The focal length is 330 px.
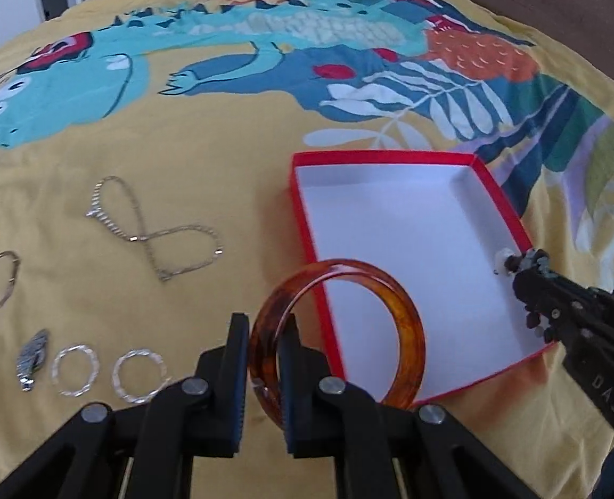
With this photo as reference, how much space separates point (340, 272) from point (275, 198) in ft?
0.523

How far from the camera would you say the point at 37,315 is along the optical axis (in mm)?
190

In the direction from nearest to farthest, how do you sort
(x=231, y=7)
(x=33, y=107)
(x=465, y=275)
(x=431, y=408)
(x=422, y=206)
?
1. (x=431, y=408)
2. (x=465, y=275)
3. (x=422, y=206)
4. (x=33, y=107)
5. (x=231, y=7)

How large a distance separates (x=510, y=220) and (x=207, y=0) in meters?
0.854

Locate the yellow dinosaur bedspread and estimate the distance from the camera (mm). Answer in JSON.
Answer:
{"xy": [215, 135], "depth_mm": 321}

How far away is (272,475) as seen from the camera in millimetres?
163

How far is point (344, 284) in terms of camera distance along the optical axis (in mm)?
246

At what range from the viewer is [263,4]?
0.628 meters

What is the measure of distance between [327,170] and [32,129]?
1.300 ft

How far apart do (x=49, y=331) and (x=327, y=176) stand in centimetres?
26.8

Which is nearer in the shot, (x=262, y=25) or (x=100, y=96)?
(x=100, y=96)

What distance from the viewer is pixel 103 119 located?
0.322m

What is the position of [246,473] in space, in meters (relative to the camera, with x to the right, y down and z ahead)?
(-0.032, 0.136, 0.162)

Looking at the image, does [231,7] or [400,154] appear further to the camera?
[231,7]

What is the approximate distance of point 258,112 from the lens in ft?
1.138

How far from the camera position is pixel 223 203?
275mm

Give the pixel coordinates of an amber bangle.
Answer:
[402, 326]

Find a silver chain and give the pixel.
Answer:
(147,237)

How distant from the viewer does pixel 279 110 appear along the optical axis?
1.158 ft

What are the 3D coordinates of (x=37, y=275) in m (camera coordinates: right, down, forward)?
(-0.226, 0.025, 0.208)

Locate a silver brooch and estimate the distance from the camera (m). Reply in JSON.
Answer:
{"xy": [33, 358], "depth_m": 0.170}
